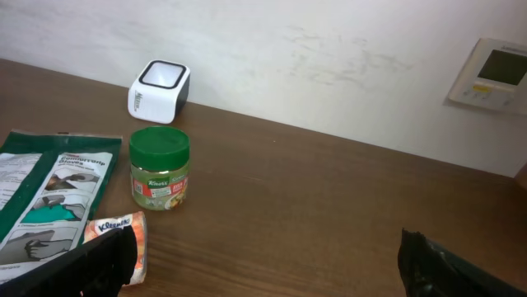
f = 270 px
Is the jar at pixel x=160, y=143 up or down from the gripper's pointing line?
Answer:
Down
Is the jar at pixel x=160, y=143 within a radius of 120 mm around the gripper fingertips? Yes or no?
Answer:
No
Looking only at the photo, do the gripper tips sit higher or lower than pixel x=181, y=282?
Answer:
Higher
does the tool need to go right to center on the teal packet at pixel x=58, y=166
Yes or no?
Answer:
No
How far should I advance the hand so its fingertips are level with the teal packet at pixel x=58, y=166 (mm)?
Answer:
Roughly 221 mm
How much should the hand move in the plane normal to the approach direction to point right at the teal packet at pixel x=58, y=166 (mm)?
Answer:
Left 259 mm, then down 89 mm
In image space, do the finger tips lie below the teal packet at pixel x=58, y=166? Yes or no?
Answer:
Yes
